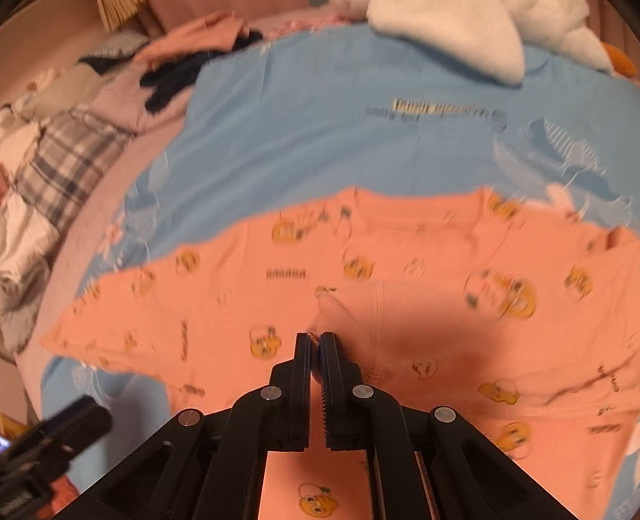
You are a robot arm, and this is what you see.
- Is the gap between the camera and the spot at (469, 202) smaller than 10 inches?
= Yes
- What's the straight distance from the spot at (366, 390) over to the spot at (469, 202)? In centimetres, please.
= 17.3
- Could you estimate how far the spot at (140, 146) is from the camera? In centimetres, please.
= 55.2
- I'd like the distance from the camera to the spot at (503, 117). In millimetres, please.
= 228
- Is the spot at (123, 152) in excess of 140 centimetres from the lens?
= No
